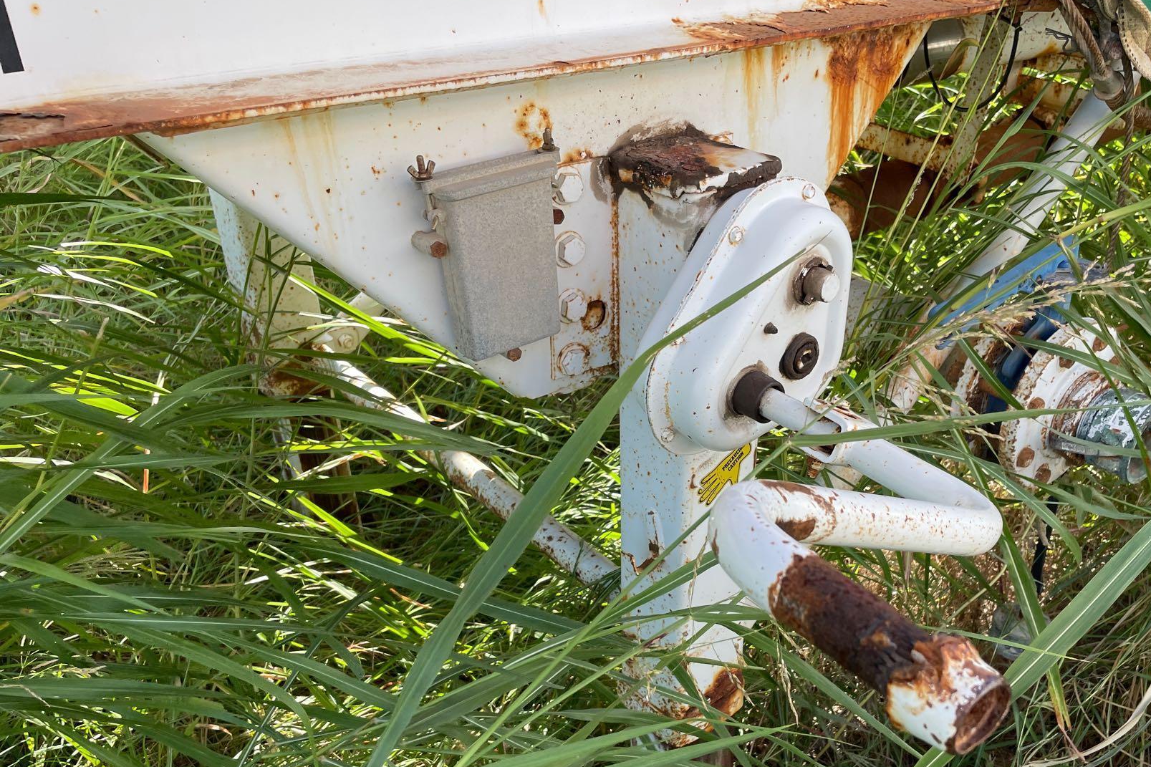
Query: Work out how far the rusted handle end is from the camera's viewpoint. I need it in mm. Answer in JSON.
Result: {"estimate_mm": 790}
Query: Work out how far point column 602, row 228 is from the camera's viewpoint. I need it in mm. Answer in JSON.
Result: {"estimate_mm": 1120}
Query: Work out how far point column 34, row 19 is from the camera's viewpoint. I need it in mm. Answer in JSON.
Result: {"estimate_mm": 828}
Query: Work out how far point column 551, row 151 is from the camera's viewpoint. I need it in mm. Answer in JSON.
Result: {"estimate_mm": 1054}
Query: Work out how far point column 344, row 251 is from the camera's viewpoint. I need it in mm. Answer in JSON.
Result: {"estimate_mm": 1001}
Query: how far the rusted handle end @ column 895, row 656 from point column 602, row 228
I need it in mm. Answer in JSON.
Result: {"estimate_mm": 461}
Query: How much is the distance from point column 551, row 151 to point column 344, row 251? I need it in mm. Answer in JSON.
Result: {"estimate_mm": 155}
